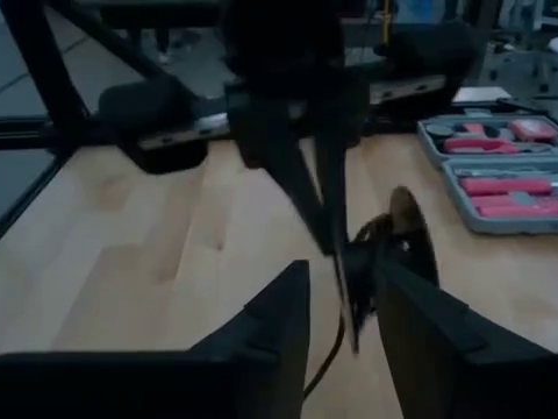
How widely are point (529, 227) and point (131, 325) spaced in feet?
1.283

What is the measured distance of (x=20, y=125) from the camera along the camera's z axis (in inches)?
23.98

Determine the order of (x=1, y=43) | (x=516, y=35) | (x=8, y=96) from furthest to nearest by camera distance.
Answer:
(x=1, y=43)
(x=516, y=35)
(x=8, y=96)

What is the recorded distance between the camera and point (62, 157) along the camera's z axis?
0.563 m

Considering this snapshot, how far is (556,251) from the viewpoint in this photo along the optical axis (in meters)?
0.357

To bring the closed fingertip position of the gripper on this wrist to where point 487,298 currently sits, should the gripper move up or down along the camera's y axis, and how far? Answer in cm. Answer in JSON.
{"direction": "down", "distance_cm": 6.0}

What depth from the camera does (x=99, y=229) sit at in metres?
0.428

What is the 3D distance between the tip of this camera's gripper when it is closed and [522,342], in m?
0.054

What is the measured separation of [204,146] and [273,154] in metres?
0.058

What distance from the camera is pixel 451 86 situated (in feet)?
0.667

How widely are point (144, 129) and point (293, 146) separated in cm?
7.3

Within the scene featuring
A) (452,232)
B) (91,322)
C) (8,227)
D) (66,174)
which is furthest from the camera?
(66,174)

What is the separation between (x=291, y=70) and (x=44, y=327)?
29.7 cm

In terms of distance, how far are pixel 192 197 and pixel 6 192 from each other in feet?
0.841

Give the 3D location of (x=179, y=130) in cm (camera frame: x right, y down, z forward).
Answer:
(-5.1, -4.1, 20.0)

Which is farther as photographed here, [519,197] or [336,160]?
[519,197]

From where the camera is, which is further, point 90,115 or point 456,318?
point 90,115

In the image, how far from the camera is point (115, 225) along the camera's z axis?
432mm

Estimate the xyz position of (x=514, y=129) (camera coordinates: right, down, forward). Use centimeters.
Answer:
(34.3, -11.6, 52.4)

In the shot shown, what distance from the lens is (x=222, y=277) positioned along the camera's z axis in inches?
14.22

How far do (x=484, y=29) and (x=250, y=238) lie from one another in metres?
2.608

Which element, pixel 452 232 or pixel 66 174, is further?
pixel 66 174

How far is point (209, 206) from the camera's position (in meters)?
0.450

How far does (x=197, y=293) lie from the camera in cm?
34.6

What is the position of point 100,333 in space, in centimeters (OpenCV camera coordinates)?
(-14.5, 10.2, 31.9)

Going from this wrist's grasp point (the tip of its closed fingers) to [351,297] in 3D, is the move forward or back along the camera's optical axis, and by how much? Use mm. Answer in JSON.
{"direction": "forward", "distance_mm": 66}

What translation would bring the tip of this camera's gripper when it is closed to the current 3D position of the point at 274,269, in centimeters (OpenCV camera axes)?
(-2.2, 3.8, 25.7)
